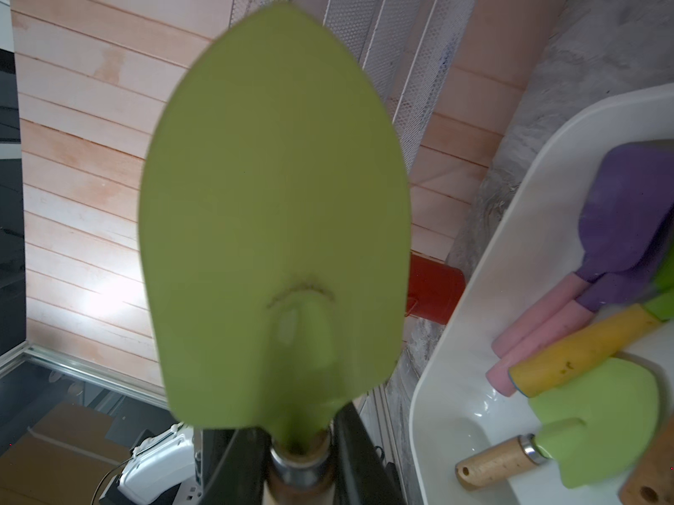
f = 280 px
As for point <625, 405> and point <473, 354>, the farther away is point <473, 354>.
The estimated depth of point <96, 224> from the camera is 59.2 cm.
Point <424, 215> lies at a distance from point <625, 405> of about 38.9 cm.
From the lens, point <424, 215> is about 56.9 cm away.
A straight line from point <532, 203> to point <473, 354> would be 15.8 cm long.
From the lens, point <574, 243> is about 28.5 cm away.
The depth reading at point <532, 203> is 27.9 cm.
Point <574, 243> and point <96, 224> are 83.2 cm apart.
